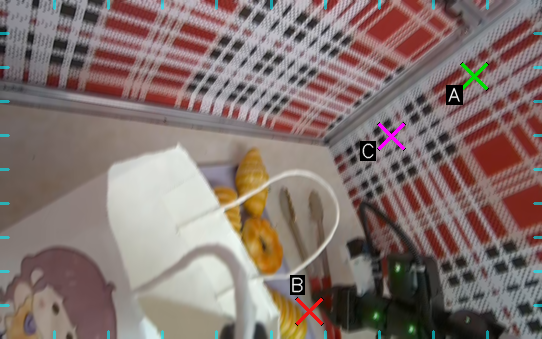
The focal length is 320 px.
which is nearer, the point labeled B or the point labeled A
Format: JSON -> {"estimate": "point labeled B"}
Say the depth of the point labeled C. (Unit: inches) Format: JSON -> {"estimate_in": 36}
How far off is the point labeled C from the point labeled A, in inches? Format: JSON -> {"estimate_in": 9}
